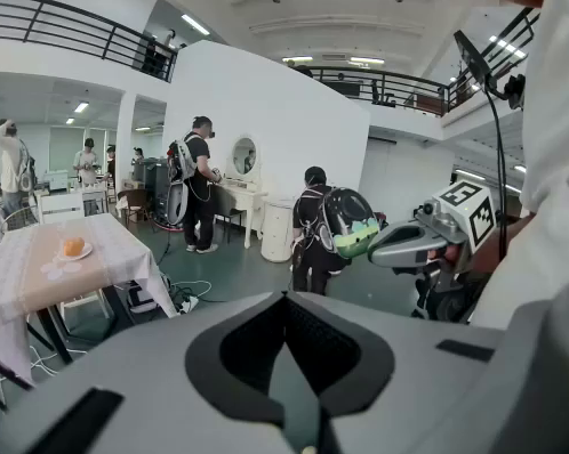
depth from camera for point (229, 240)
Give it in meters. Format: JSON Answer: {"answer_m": 2.554}
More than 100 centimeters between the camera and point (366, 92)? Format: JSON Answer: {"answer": true}
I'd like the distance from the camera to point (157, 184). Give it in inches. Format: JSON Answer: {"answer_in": 94.5}
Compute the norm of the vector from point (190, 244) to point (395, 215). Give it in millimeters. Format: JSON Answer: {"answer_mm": 4732}
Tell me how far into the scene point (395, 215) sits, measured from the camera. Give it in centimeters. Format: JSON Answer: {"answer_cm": 416.3}
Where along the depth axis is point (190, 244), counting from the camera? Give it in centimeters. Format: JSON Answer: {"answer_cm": 208.1}
